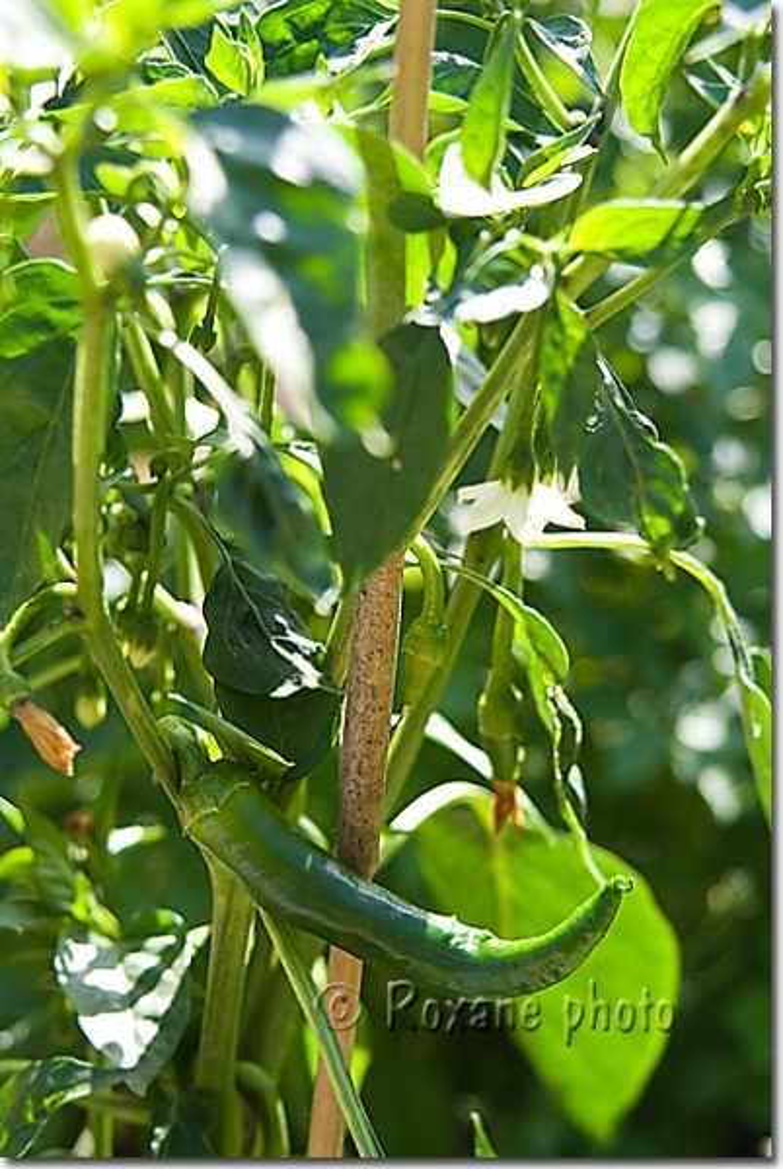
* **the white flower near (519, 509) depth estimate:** 438 mm
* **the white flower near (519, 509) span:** 26 mm
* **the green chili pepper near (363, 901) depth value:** 418 mm
